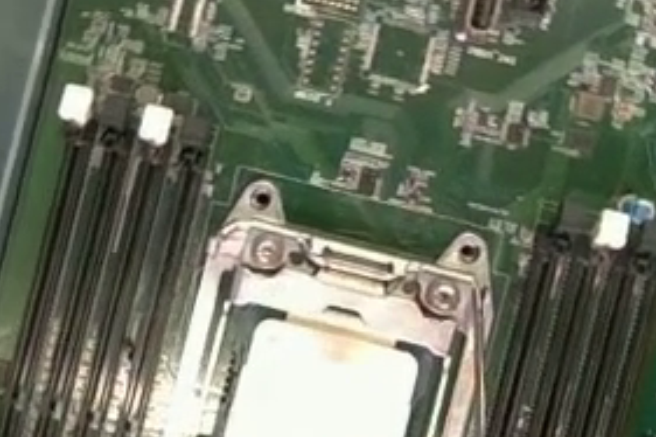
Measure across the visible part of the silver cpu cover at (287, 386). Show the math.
True size ≈ 7.7 cm
Endpoints: (181, 363), (471, 428)
Apparent size = √((471 − 181)² + (428 − 363)²) = 297 px
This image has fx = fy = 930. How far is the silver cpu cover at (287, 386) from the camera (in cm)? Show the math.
Depth = focal length × true size ÷ apparent size = 930 × 7.7 ÷ 297 = 24.1 cm
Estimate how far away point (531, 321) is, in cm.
23.8
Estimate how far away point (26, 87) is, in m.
0.238
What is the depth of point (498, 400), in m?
0.238
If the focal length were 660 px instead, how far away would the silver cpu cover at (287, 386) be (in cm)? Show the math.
Depth = focal length × true size ÷ apparent size = 660 × 7.7 ÷ 297 = 17.1 cm
